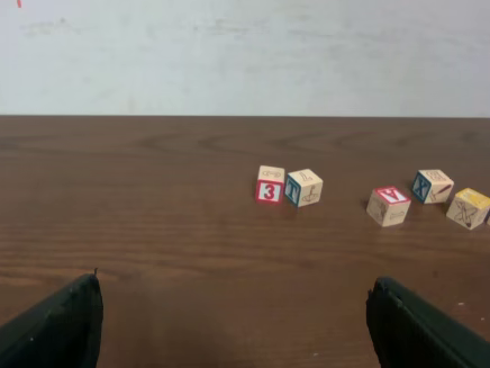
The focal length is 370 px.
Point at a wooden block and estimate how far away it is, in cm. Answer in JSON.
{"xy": [432, 187], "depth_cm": 41.9}
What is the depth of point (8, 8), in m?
0.497
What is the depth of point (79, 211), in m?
0.383
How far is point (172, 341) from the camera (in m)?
0.263
